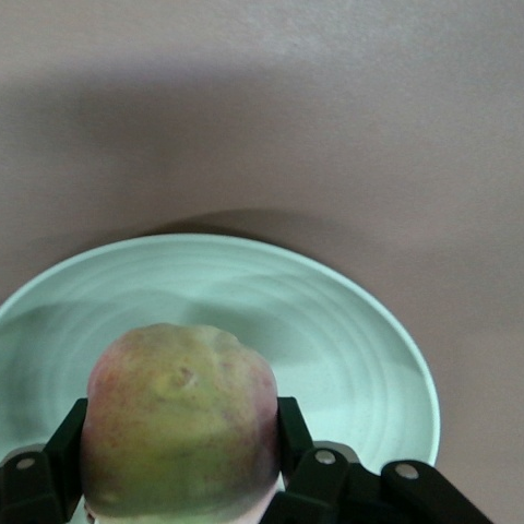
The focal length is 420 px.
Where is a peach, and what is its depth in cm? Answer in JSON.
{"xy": [180, 433], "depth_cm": 12.0}
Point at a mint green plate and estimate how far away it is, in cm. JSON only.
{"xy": [340, 354], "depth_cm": 20.5}
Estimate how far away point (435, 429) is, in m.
0.200
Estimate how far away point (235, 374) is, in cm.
13.6
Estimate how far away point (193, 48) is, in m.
0.161
